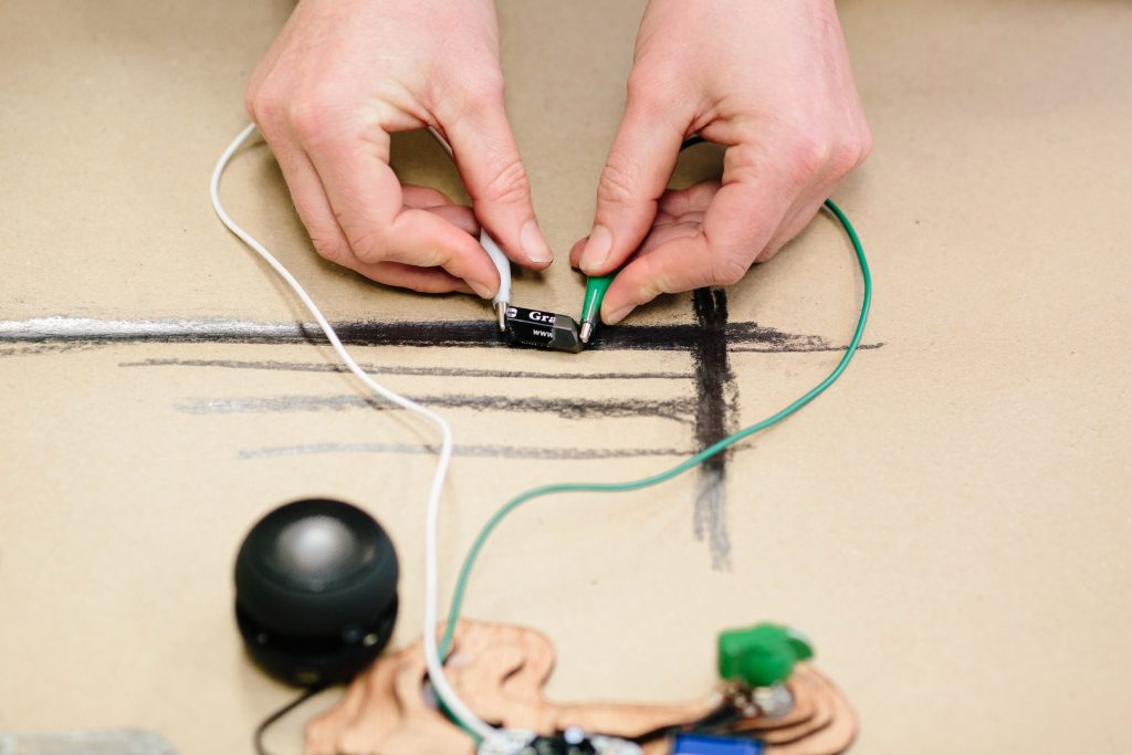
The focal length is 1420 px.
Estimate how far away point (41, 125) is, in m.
0.60
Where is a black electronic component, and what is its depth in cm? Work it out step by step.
Position in the image: (315, 591)
Edges: (305, 684), (326, 501)
Apparent size = √((326 - 305)² + (684 - 501)²) = 184 px
Actual size ≈ 5.8 cm
Distance = focal length · actual size / apparent size = 1420 · 5.8 / 184 = 44.8 cm
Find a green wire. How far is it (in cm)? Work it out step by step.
Position in the image: (682, 464)
Edges: (441, 641), (869, 301)
Apparent size = √((869 - 441)² + (641 - 301)²) = 547 px
Actual size ≈ 19.6 cm
Distance = focal length · actual size / apparent size = 1420 · 19.6 / 547 = 50.9 cm
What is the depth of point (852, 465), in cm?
51.9
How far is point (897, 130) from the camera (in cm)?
63.3
